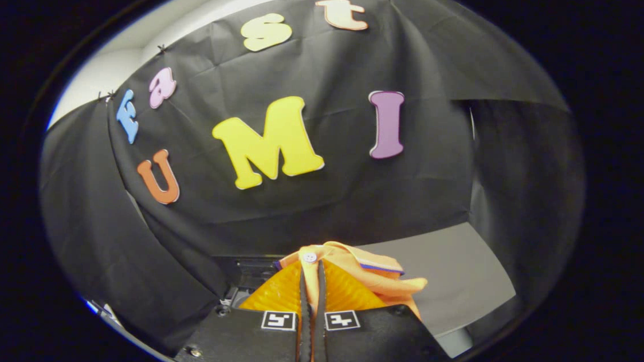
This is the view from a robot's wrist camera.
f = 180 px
Distance, the spot at (x=178, y=157) to the spot at (x=373, y=56)?
(A) 31.1 centimetres (B) 44.7 centimetres (C) 92.1 centimetres (D) 64.1 centimetres
C
Check: the spot at (x=228, y=168) nearer than 120 centimetres to camera?
(A) Yes (B) No
A
Give the depth of the spot at (x=178, y=157) relative to the camera.
(A) 96.1 centimetres (B) 63.0 centimetres (C) 146.8 centimetres
B
Is the spot at (x=291, y=129) more distant from the camera than 30 centimetres?
(A) Yes (B) No
A
Distance from camera to the spot at (x=226, y=291): does it exceed 200 centimetres?
(A) No (B) Yes
A
What is the depth value of the spot at (x=227, y=118)?
(A) 29.0 centimetres (B) 57.7 centimetres (C) 7.3 centimetres (D) 14.6 centimetres
B
